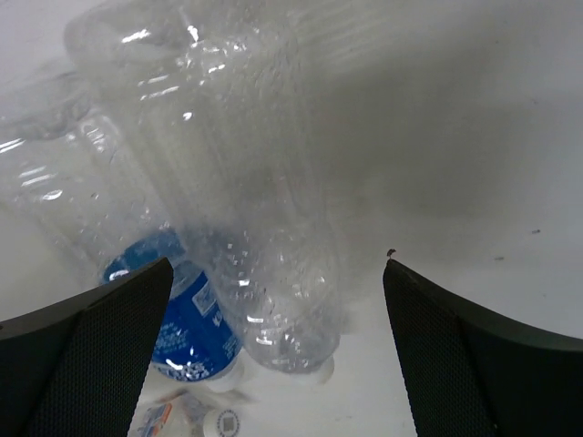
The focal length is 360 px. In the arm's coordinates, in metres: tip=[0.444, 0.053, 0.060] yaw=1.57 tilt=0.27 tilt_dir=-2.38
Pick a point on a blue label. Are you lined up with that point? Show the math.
Blue label: at (197, 345)
Where the gripper would land: (295, 204)
Offset right in the picture ~ -0.039 m
Offset up in the picture ~ -0.055 m
Picture right, in the arm's axes = (cos(yaw), sin(yaw)) = (cos(1.57), sin(1.57)) = (0.001, 1.000)
Picture up, in the arm's axes = (-sin(yaw), cos(yaw)) = (-1.000, 0.001)
Move = offset right * picture right + offset up * picture up = -0.039 * (0.001, 1.000) + (-0.055) * (-1.000, 0.001) = (0.055, -0.039) m
New position = tip + move = (0.444, 0.053) + (0.055, -0.039) = (0.499, 0.014) m
Distance to move = sqrt(0.055**2 + (-0.039)**2) = 0.067 m
Lined up (within 0.02 m)? 0.067 >= 0.02, so no
